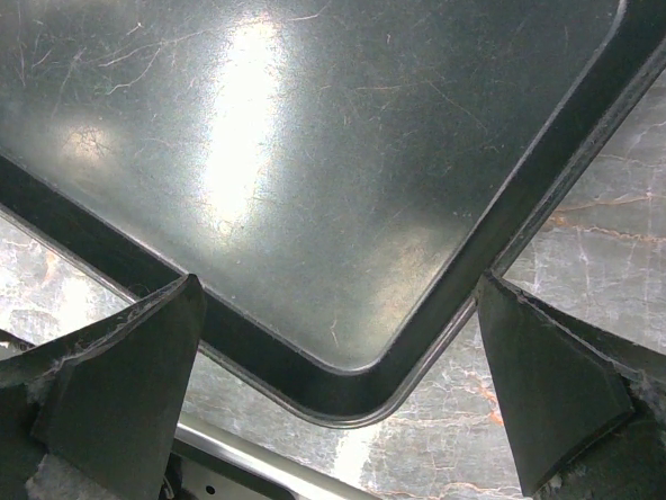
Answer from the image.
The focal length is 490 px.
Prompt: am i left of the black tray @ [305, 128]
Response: No.

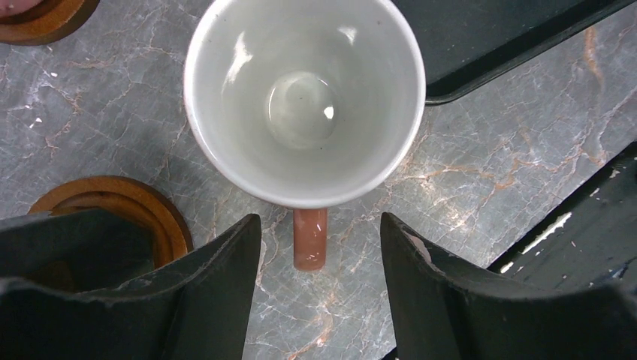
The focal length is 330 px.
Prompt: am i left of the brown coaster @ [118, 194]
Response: No.

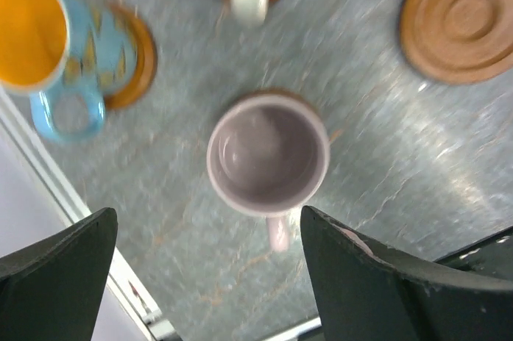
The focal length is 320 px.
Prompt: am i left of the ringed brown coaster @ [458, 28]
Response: Yes.

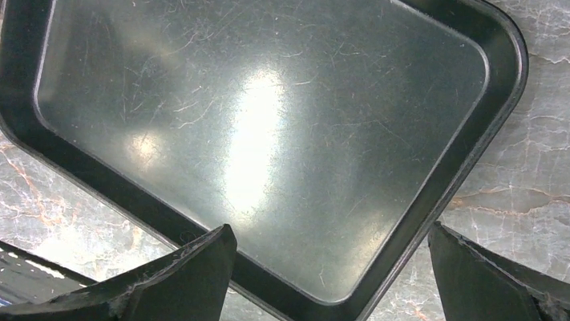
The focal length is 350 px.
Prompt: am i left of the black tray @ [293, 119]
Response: No.

